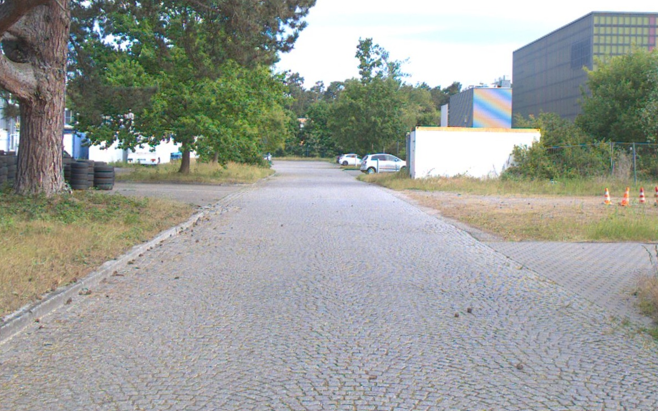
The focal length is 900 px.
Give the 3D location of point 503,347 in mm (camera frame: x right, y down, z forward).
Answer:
(1460, 1133, 7625)

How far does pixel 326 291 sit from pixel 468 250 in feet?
17.4

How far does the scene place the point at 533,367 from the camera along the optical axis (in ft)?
22.3

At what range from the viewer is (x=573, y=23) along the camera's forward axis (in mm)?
61824

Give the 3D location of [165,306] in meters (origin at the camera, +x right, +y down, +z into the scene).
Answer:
(-1.69, 0.99, 9.32)

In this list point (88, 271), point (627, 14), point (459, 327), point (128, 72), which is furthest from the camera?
point (627, 14)

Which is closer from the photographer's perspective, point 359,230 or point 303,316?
point 303,316

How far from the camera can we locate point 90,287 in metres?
10.5

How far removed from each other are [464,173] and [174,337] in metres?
37.1

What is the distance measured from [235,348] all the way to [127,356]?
0.86 meters

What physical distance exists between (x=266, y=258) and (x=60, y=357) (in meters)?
6.55

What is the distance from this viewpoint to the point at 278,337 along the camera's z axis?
777cm

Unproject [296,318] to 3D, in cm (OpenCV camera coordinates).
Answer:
(-31, 103, 864)

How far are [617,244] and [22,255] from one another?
1070cm

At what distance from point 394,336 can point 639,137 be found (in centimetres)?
3857

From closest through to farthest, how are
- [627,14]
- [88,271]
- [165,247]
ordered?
[88,271] → [165,247] → [627,14]

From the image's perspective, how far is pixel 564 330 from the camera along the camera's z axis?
839cm

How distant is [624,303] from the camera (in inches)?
401

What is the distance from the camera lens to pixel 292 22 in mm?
23400

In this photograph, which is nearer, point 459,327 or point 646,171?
point 459,327

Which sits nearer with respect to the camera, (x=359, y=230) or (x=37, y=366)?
(x=37, y=366)

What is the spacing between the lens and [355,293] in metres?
10.3

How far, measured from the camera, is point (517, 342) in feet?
25.9
